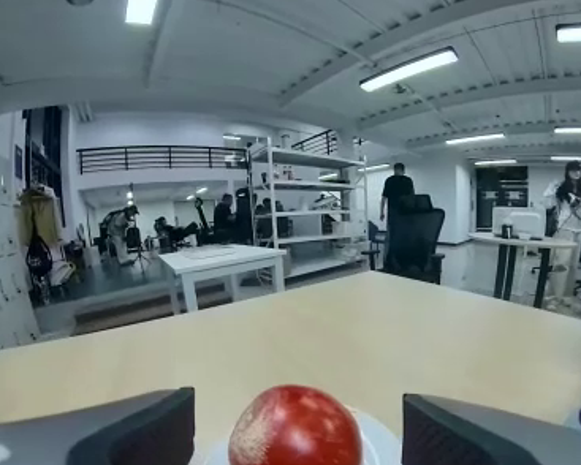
Which is further into the scene, pixel column 337, row 257 or pixel column 375, row 176?
Pixel column 375, row 176
Pixel column 470, row 285 is how far from the camera?
8.2 ft
Tell me how far into the scene pixel column 149, row 287 sits, measured from the camera.
8.7 ft
